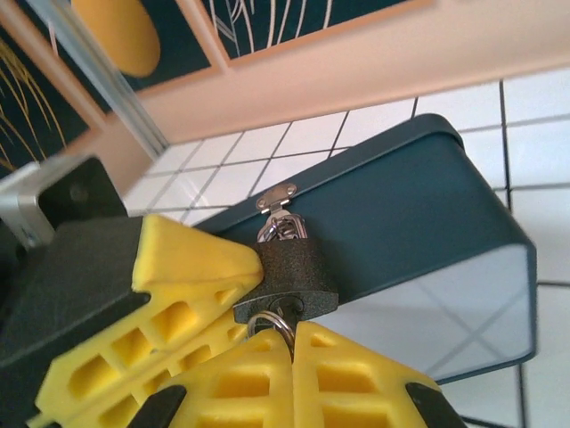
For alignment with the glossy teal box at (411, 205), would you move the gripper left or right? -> In this image, the glossy teal box at (411, 205) sits on the gripper's right.
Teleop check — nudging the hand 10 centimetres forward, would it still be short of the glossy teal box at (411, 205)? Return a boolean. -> False
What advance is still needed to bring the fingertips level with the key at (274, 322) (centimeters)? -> The approach-axis offset between the TCP and the key at (274, 322) is 0.6 centimetres.
